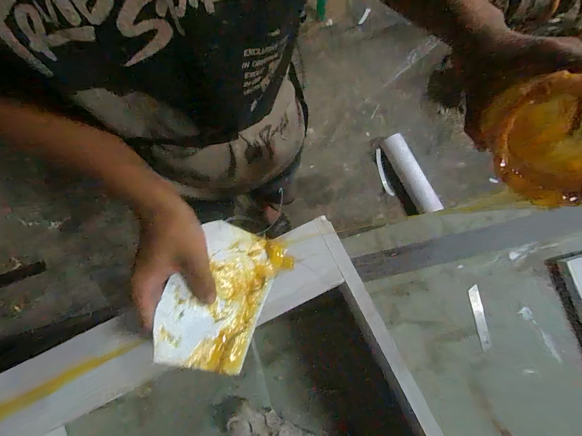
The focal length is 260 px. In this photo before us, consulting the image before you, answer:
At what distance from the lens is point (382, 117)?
4.476 feet

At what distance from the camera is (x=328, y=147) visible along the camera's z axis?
141.3 cm

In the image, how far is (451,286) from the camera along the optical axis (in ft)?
1.497

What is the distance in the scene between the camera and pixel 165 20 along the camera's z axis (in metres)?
0.186

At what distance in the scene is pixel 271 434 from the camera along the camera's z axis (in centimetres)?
39.7

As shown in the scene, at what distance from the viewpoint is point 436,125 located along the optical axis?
141.0 centimetres

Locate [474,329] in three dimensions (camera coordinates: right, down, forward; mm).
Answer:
(305, 186, 440)

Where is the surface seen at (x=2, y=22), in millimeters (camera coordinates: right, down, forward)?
(-168, -113, 154)

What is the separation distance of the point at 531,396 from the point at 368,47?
5.120ft

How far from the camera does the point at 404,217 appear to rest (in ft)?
4.135

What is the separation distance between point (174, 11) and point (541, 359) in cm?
66.1

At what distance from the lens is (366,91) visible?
1394 mm

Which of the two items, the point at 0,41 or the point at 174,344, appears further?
the point at 174,344

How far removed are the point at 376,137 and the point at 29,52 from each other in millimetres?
1368

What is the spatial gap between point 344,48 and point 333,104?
306 millimetres

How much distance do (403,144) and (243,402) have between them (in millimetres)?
1245

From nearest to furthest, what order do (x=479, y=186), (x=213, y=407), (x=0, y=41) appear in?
(x=0, y=41) → (x=213, y=407) → (x=479, y=186)

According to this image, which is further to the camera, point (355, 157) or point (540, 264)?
point (355, 157)

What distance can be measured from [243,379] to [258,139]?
1.255 feet

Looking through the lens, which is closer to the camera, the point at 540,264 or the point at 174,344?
the point at 174,344

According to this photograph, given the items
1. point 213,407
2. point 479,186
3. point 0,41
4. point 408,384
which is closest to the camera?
point 0,41

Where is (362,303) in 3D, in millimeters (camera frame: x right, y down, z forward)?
(89, 105, 326)

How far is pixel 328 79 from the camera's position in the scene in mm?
1419
